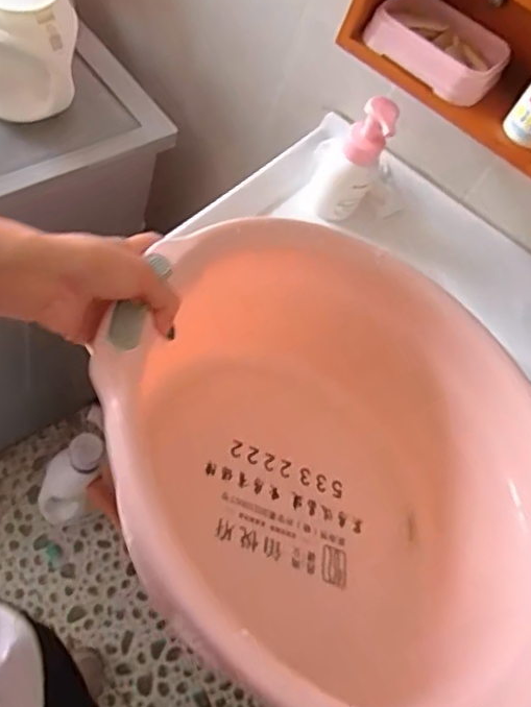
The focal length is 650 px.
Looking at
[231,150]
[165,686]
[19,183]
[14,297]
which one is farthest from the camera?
[165,686]

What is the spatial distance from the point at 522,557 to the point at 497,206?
0.46 metres

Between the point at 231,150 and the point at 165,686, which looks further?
the point at 165,686

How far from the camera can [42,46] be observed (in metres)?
0.68

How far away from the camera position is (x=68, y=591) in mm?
1320

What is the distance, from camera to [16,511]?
135.0 cm

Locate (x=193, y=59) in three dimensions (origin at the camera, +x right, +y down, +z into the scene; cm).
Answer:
(-12.0, -48.1, 99.0)

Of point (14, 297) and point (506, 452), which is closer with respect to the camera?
point (14, 297)

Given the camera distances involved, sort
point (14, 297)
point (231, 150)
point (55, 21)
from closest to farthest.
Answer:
point (14, 297), point (55, 21), point (231, 150)

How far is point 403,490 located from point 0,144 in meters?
0.61

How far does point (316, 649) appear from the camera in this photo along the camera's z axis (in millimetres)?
499

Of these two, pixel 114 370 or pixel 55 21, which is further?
pixel 55 21

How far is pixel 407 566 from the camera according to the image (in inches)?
22.24

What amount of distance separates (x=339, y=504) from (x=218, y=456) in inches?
4.55

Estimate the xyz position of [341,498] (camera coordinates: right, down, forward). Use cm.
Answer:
(6.0, 11.8, 59.0)

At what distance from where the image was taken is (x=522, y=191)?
80.1 cm

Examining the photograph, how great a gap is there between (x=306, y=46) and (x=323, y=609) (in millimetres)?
751

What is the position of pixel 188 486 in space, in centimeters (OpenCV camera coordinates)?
(-6.4, 9.9, 52.1)

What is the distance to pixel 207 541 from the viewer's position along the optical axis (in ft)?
1.67

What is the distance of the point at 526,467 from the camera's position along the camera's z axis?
56.0 cm

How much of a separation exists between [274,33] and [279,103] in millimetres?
103

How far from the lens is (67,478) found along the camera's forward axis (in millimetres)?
1189

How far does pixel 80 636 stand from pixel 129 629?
0.309 feet
